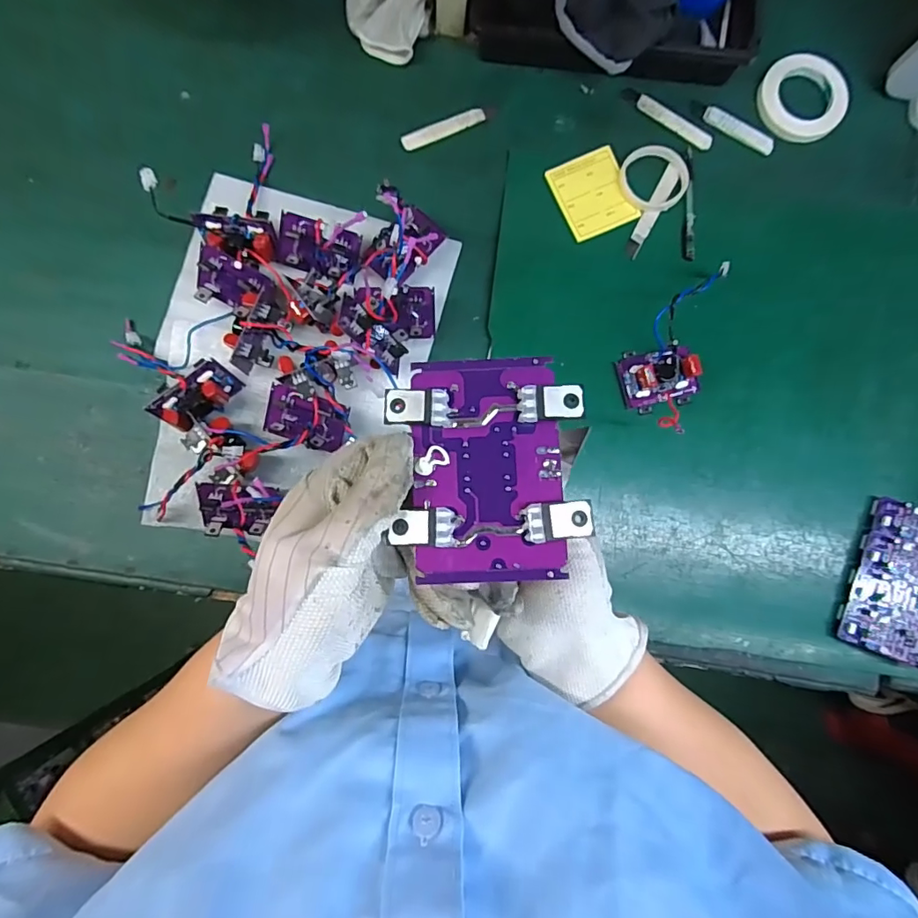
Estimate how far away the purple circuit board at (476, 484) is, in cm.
21.9
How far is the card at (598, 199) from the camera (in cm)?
68.8
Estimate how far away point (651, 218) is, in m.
0.686
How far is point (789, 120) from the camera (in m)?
0.697
